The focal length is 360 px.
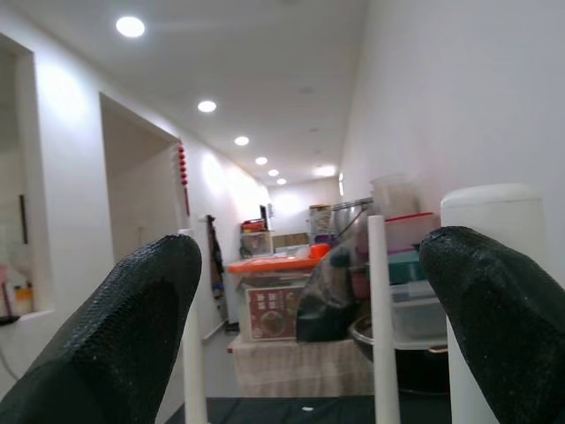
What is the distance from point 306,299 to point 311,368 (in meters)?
0.238

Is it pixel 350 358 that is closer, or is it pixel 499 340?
pixel 499 340

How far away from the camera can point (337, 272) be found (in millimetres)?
1314

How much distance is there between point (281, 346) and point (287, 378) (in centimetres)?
11.1

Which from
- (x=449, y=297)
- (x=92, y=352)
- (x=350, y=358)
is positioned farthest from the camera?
(x=350, y=358)

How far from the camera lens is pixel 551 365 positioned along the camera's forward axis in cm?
6.2

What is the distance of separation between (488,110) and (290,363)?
100.9 cm

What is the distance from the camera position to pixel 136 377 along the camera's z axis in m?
0.065

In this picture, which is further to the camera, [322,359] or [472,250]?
[322,359]

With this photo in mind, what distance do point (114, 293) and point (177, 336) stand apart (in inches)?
0.82

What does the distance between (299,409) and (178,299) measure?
856 millimetres

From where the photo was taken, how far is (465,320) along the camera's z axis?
78 millimetres

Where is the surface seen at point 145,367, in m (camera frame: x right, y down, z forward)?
(-0.026, 0.029, 0.067)

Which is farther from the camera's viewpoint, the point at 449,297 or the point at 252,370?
the point at 252,370

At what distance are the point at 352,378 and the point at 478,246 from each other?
1306 mm

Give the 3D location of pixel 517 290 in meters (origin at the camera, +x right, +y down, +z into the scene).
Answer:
(0.042, 0.014, 0.065)

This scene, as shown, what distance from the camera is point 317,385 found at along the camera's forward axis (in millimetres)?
1266

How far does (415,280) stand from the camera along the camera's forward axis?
92.4cm

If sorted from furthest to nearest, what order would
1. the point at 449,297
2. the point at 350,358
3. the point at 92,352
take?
the point at 350,358 → the point at 449,297 → the point at 92,352

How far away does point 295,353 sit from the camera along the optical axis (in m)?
1.290

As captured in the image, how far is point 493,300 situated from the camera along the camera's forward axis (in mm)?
70

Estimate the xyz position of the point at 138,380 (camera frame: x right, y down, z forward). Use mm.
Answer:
(-27, 30, 65)

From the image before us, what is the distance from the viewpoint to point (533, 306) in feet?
0.205
